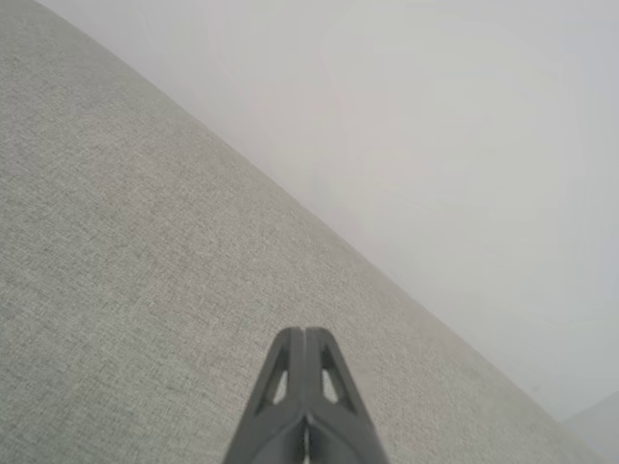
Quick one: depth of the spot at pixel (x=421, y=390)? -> 34.3 centimetres
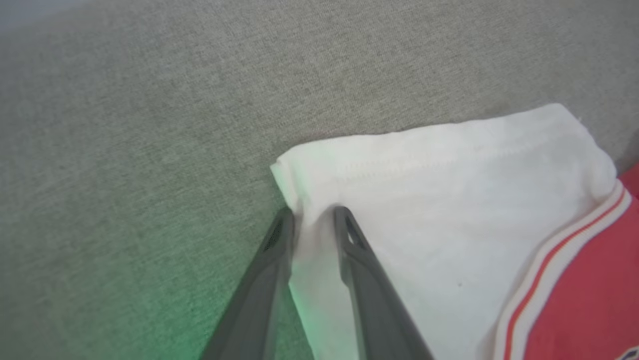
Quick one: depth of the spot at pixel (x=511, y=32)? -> 13.5 centimetres
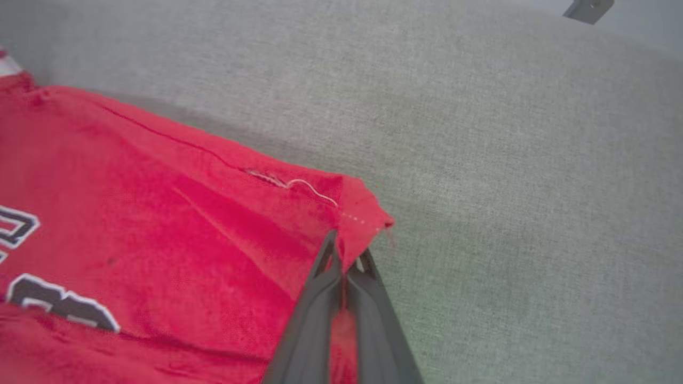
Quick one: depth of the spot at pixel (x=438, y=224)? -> 15.7 centimetres
